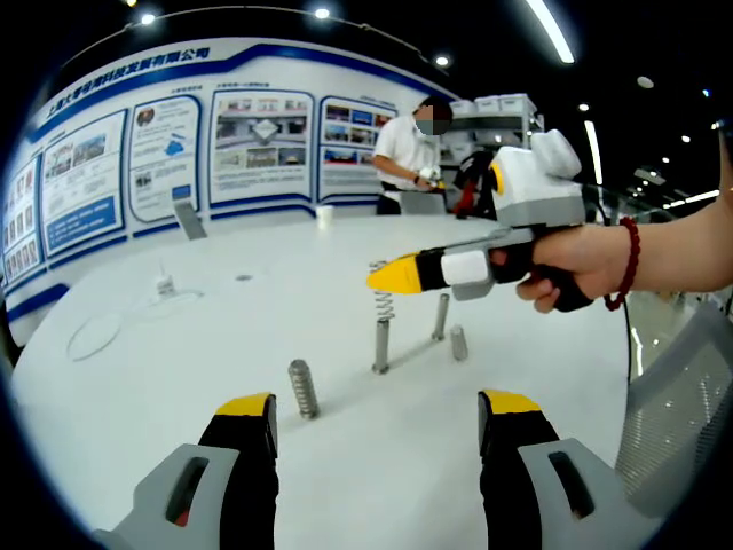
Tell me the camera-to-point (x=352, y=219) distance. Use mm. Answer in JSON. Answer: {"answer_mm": 1208}
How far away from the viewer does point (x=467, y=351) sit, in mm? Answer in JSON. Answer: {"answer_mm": 254}
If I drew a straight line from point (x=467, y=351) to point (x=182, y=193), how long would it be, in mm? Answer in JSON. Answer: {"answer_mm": 2213}
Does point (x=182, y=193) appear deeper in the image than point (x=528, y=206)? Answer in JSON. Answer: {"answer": true}
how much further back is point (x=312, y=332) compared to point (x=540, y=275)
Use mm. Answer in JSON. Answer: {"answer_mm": 130}
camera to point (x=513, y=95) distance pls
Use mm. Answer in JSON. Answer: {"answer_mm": 1538}
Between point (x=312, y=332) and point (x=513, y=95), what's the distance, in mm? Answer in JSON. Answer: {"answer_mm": 2670}
